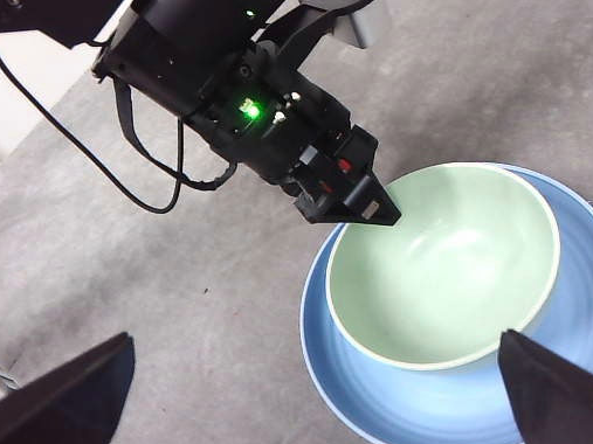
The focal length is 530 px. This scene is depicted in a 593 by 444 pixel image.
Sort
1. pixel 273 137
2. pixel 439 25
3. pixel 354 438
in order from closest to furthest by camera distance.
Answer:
1. pixel 273 137
2. pixel 354 438
3. pixel 439 25

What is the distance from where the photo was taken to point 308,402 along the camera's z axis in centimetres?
35.4

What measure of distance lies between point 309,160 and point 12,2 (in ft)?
0.513

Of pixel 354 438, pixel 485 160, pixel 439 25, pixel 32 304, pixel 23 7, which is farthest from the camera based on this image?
pixel 32 304

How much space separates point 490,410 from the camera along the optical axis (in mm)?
297

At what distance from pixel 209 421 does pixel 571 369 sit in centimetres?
32.4

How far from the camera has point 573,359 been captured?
11.50 inches

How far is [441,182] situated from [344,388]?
0.146 meters

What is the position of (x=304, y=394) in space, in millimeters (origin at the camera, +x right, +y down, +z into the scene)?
(6, 117, 358)

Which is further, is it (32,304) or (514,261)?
(32,304)

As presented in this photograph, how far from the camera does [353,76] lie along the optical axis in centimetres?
52.8

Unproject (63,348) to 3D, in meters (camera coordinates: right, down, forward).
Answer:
(-0.211, 0.116, 0.491)

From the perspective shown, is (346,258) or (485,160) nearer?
(346,258)

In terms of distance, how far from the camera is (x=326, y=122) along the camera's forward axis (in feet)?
0.968

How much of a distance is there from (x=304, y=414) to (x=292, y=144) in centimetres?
18.1

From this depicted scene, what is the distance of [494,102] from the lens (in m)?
0.426

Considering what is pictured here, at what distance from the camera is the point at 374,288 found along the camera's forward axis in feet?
1.156

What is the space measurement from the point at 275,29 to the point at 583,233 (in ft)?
0.715

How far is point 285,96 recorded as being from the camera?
280 mm

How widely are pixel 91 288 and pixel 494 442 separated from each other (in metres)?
0.394

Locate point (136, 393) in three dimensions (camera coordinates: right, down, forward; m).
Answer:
(-0.126, 0.136, 0.424)

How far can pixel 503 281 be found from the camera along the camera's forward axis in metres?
0.325

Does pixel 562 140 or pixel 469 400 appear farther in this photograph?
pixel 562 140
